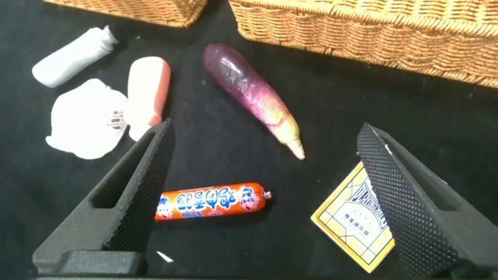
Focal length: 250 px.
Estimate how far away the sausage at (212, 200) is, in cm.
24.1
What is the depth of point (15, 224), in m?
0.341
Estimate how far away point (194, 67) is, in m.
0.335
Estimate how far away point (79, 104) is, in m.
0.331
